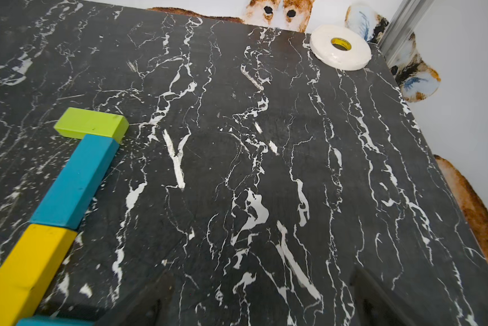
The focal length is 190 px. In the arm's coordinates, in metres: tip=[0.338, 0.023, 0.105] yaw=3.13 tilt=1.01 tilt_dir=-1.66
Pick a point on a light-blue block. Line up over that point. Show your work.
Light-blue block: pixel (64, 203)
Spot straight below the gripper: (251, 283)
Error right in the picture ≈ -0.170 m
Error up in the picture ≈ 0.054 m
Picture right, in the arm's axes = (cos(yaw), sin(yaw)) = (cos(3.13), sin(3.13)) = (-1.000, 0.012)
Picture up, in the arm's axes = (-sin(yaw), cos(yaw)) = (-0.012, -1.000)
Move = error right × picture right + error up × picture up = -0.170 × (-1.000, 0.012) + 0.054 × (-0.012, -1.000) = (0.169, -0.056) m
Goal = tip + move = (0.338, 0.023) + (0.169, -0.056) = (0.507, -0.033) m
Length of the move = √(0.169² + (-0.056)²) = 0.178 m
Already lined up (within 0.02 m)? 0.178 ≥ 0.02, so no
